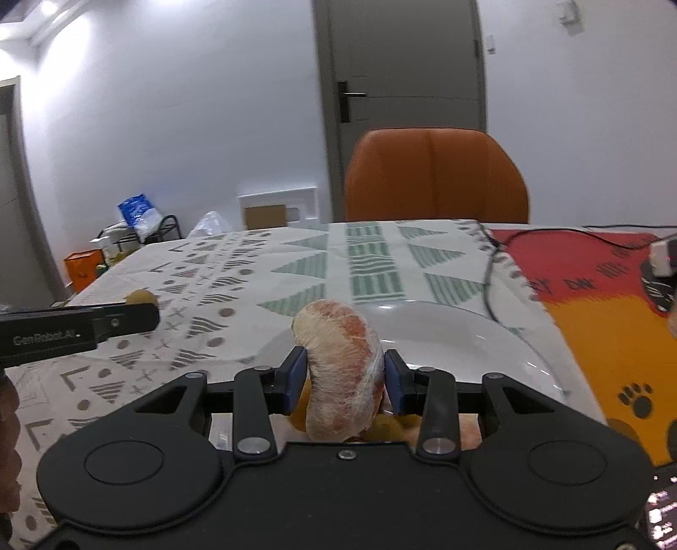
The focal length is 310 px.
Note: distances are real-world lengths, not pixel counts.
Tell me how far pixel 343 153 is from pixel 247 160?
53.6 centimetres

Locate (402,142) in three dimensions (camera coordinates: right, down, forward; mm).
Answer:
(135, -337, 724)

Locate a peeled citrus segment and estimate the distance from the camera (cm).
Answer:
(343,372), 12.6 cm

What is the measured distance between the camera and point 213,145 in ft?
5.130

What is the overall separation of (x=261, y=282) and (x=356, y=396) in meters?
0.281

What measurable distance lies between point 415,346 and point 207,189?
5.890 feet

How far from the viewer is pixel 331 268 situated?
1.281 feet

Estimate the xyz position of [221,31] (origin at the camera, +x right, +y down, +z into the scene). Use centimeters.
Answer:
(-69.7, -136.3, 123.1)

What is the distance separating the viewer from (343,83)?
1402mm

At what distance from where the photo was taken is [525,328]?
0.251 meters

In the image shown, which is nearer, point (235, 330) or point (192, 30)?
point (235, 330)

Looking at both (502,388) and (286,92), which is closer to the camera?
(502,388)

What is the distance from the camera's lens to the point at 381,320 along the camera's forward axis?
24.4cm

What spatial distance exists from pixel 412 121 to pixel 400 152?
0.941 m

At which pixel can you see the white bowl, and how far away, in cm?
[466,339], 22.1 cm

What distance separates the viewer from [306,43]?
1291mm

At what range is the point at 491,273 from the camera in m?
0.340

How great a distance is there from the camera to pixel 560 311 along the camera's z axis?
0.931 ft

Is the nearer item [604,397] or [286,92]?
[604,397]
